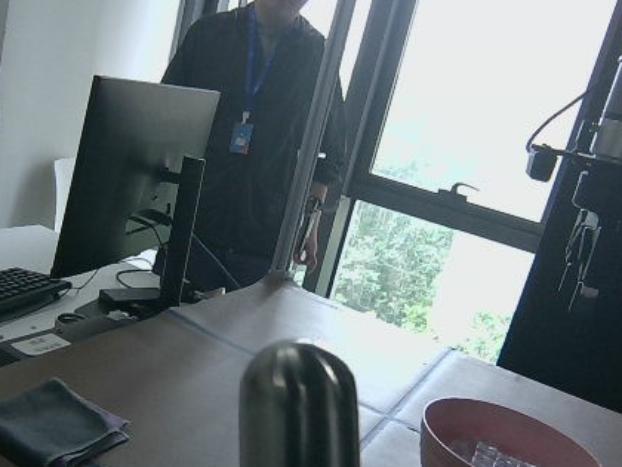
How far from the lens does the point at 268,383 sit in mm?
116

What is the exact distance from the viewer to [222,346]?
105.1 centimetres

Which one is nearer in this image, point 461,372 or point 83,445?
point 83,445

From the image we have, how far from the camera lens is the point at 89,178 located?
105.4 cm

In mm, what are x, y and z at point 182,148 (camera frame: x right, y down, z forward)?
(-253, -167, 1352)

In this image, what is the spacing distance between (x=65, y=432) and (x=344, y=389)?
65.1 cm

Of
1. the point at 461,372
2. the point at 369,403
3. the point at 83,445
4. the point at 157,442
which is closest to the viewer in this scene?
the point at 83,445

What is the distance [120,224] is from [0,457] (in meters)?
0.604

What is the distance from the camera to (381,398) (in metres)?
1.013

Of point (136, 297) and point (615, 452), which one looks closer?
point (615, 452)

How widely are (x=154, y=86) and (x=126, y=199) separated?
19.8 cm

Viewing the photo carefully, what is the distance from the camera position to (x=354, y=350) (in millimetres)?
1179

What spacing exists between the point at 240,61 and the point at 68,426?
4.925 feet

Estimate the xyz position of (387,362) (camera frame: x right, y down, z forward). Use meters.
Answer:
(0.128, 0.217, 1.164)

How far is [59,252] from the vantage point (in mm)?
1041

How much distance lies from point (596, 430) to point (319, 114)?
29.73 inches

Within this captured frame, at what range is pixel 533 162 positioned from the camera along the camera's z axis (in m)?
0.796

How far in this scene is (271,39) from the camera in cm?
203.6

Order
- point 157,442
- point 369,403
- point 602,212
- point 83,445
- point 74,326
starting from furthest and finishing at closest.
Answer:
point 74,326 → point 369,403 → point 602,212 → point 157,442 → point 83,445

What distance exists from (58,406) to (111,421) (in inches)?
2.40

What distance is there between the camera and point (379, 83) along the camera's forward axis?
2832 mm

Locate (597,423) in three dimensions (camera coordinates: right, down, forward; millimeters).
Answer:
(463, 308, 1144)
